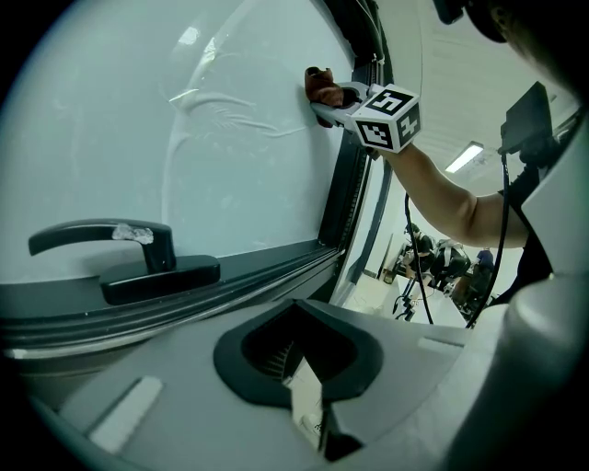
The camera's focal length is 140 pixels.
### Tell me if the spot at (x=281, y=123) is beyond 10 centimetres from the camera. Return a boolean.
True

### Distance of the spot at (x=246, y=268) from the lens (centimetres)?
~18.2 centimetres

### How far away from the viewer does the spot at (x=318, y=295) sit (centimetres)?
~50.4 centimetres

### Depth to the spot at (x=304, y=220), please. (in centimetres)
~34.7 centimetres

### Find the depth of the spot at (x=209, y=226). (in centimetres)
~16.5 centimetres

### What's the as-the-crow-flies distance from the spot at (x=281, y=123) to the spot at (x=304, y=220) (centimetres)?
~21.8 centimetres

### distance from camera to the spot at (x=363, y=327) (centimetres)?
~6.2 centimetres

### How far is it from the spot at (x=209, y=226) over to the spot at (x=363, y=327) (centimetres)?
~19.0 centimetres

